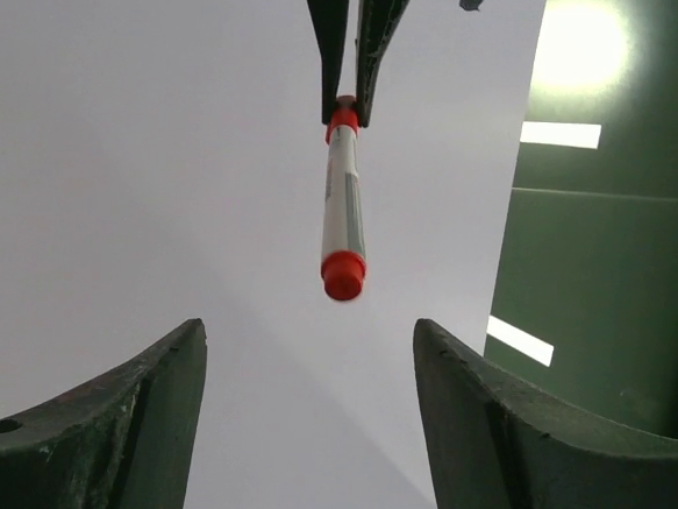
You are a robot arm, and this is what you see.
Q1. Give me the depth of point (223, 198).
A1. Around 66.3 centimeters.

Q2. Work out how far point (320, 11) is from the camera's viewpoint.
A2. Around 18.7 centimeters.

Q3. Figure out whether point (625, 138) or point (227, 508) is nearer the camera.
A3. Point (227, 508).

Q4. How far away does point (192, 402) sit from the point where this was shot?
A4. Around 12.3 centimeters.

